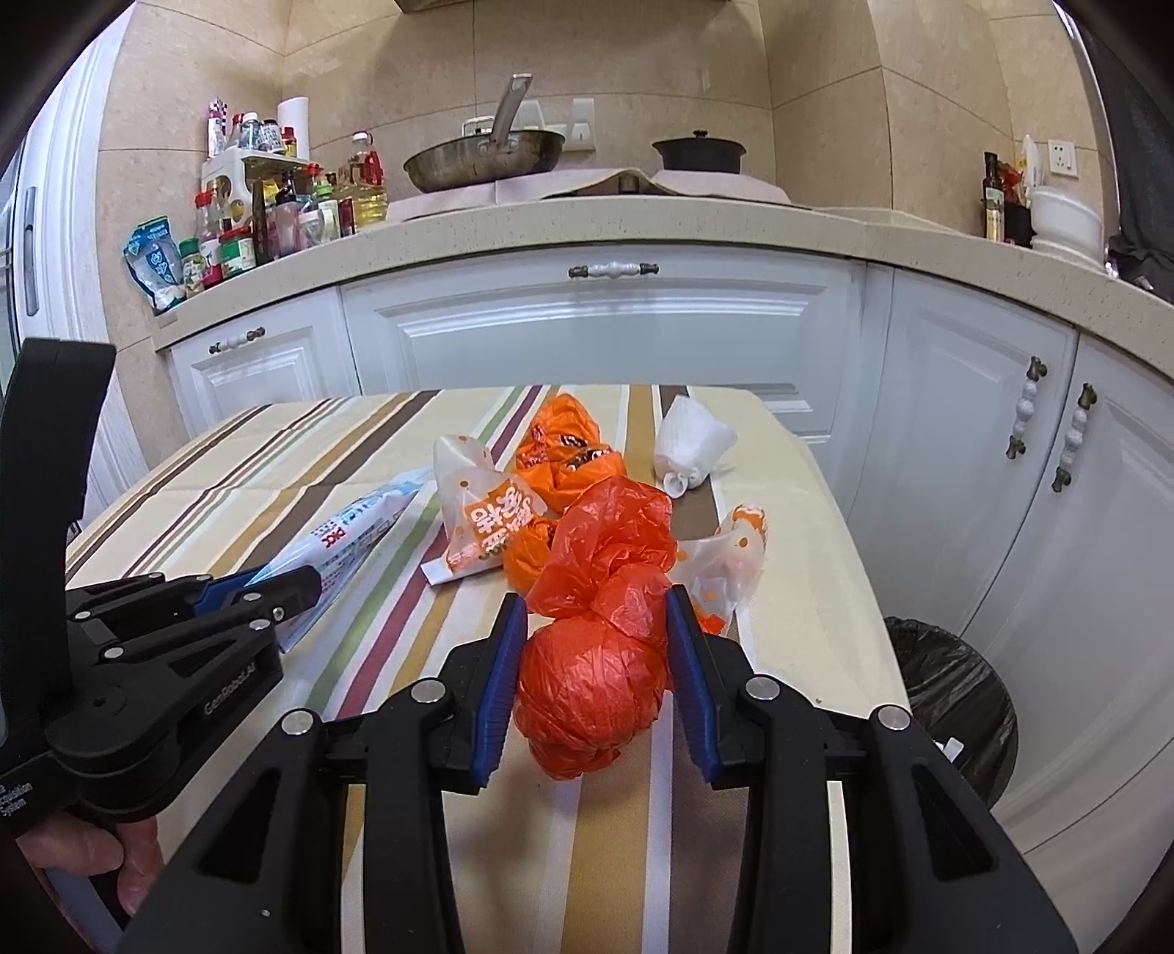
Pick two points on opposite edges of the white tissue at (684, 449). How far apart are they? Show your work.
Real span: about 4.3 cm
Edge pixels: (659, 428), (710, 470)
Apparent span = sqrt((710 - 659)^2 + (470 - 428)^2) = 66 px
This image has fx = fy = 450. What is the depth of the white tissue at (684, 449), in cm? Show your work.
Distance = focal length * real span / apparent span = 450 * 4.3 / 66 = 29.3 cm
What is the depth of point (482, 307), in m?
0.573
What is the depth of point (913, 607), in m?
0.560
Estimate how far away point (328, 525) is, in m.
0.183
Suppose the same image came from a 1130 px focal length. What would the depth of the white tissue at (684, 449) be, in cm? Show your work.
Distance = focal length * real span / apparent span = 1130 * 4.3 / 66 = 73.6 cm
